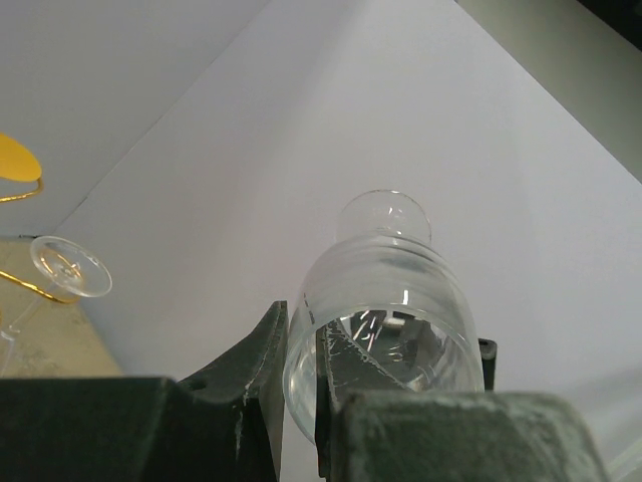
Point column 577, row 105 has a depth from the camera of 71.3 inches.
Point column 619, row 88 lies at a distance from point column 577, row 105 of about 7.8 inches.
From the look of it, point column 619, row 88 is 70.5 inches from the camera.
The depth of point column 177, row 190 is 31.4 inches.
